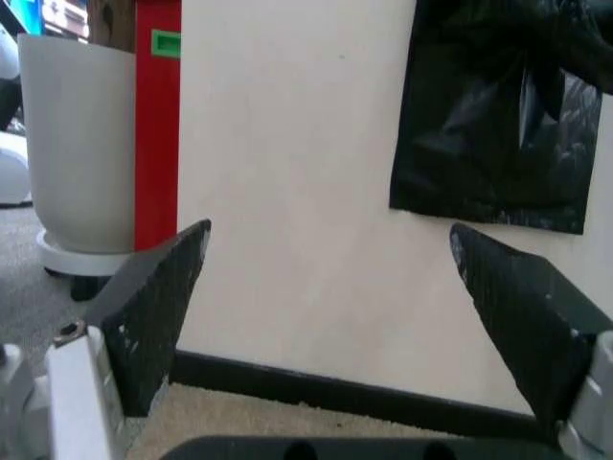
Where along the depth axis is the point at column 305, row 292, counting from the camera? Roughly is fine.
Depth: 54 centimetres.
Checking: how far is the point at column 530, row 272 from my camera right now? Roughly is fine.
I'd estimate 9 centimetres.
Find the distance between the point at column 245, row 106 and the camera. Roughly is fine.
50 centimetres.
